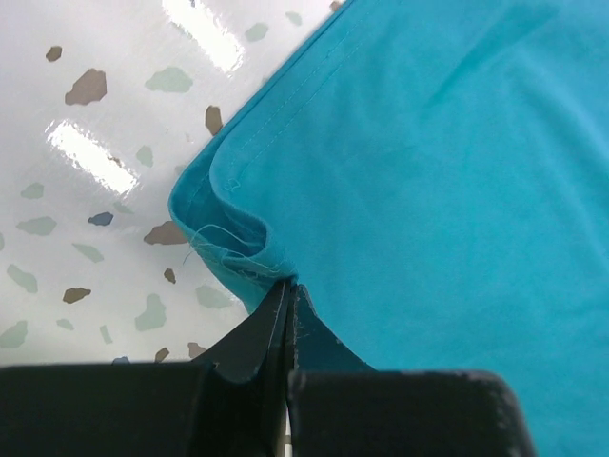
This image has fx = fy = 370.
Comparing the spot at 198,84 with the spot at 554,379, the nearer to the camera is the spot at 198,84.
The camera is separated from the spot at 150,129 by 17 cm.
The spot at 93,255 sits 18 cm from the camera.
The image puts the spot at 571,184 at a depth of 24 cm.
